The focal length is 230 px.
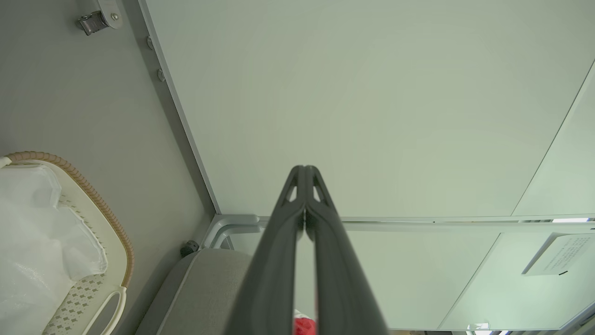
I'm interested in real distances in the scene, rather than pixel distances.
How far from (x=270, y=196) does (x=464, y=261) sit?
0.85 metres

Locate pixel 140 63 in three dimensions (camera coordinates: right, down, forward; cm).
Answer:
(-44.3, -27.2, 62.0)

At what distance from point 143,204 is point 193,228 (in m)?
0.27

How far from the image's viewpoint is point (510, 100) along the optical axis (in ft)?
1.89

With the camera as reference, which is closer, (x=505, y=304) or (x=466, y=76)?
(x=466, y=76)

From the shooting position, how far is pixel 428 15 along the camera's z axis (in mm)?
501

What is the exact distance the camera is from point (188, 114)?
0.69 meters

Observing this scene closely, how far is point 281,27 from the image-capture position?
1.800 ft

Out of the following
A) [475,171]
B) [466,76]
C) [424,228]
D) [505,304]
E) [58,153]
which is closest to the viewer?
[58,153]

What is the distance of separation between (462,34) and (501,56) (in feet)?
0.39

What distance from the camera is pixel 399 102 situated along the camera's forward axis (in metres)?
0.62

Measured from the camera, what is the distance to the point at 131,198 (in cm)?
58.6

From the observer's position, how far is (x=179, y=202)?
78.6 cm

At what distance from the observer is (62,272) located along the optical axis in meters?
0.38

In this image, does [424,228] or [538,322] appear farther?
[538,322]

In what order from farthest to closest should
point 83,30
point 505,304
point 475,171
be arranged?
point 505,304
point 475,171
point 83,30

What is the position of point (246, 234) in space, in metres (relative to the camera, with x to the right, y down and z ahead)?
(-0.219, 0.315, 0.962)

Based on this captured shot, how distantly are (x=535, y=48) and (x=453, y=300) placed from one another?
3.777 ft

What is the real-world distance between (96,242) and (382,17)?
75.1cm

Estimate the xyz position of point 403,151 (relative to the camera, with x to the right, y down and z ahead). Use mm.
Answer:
(328, -27, 702)

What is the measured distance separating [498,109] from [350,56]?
1.396ft

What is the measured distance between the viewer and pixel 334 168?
2.504 ft

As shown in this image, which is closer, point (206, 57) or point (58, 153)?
point (58, 153)
